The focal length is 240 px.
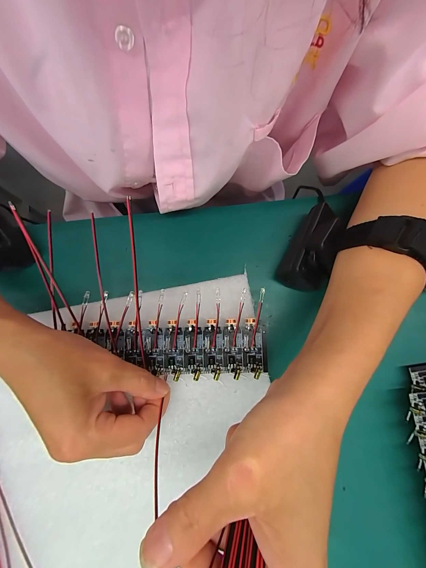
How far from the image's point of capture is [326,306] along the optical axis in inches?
6.06

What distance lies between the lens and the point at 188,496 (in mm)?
105

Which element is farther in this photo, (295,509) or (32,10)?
(32,10)

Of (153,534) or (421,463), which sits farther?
(421,463)

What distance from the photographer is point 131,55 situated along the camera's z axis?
0.151m

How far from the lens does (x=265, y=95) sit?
153 millimetres

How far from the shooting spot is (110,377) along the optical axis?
146 mm

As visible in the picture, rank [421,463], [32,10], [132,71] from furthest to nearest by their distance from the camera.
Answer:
[421,463]
[132,71]
[32,10]

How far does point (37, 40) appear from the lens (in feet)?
0.445

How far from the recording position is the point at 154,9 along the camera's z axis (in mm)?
133

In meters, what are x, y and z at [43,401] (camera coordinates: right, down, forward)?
(-0.089, 0.062, 0.127)

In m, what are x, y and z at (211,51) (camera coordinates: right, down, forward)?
(-0.001, -0.132, 0.138)

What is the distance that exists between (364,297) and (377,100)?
4.91 inches

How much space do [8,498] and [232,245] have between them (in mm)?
260

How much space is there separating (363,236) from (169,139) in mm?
150

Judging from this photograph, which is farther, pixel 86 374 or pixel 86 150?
pixel 86 150

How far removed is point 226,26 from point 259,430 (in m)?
0.201

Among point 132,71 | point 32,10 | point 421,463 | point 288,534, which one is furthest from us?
point 421,463

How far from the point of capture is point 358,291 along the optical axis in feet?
0.460

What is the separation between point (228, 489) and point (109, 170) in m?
0.213

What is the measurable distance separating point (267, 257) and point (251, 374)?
10.3 cm

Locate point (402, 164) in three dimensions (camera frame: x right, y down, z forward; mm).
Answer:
(134, -84, 172)

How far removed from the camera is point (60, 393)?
0.129m
